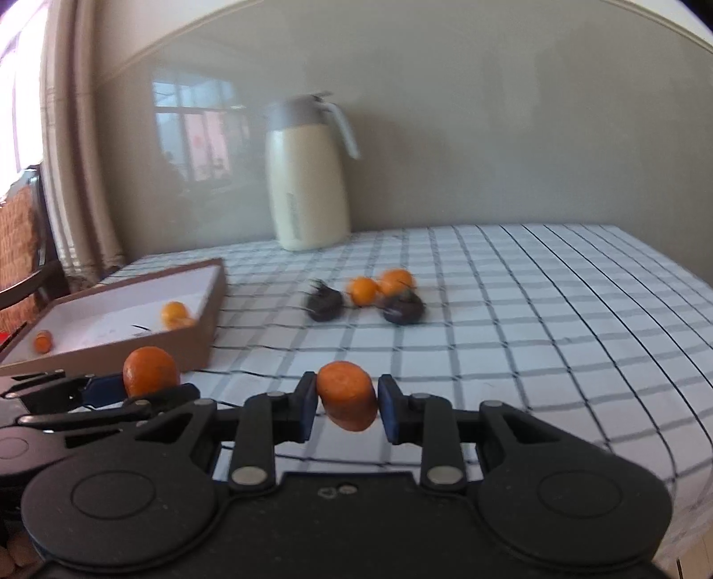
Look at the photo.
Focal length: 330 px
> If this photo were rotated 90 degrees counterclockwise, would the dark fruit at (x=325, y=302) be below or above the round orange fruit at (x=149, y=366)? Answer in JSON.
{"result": "above"}
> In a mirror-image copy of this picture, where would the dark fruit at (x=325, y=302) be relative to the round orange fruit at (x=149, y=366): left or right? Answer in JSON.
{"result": "left"}
